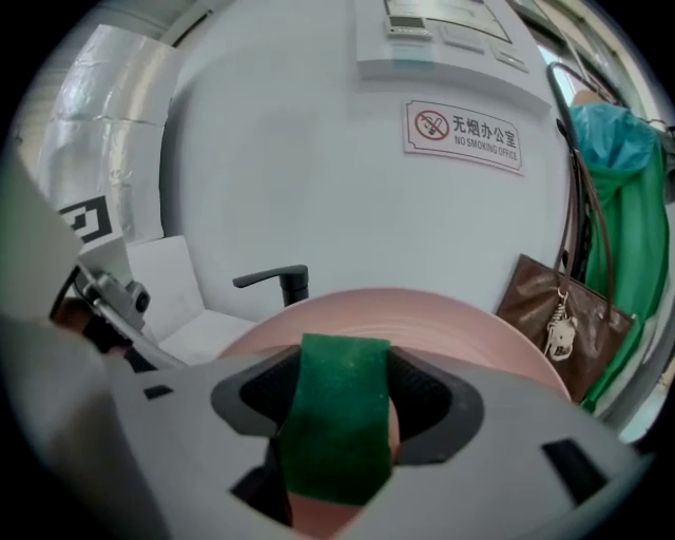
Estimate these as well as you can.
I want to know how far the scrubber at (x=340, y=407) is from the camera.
7.8 centimeters
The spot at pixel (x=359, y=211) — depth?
27.7 centimeters
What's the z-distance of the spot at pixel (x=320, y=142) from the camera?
25.4 centimeters
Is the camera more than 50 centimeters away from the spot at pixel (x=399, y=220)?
No
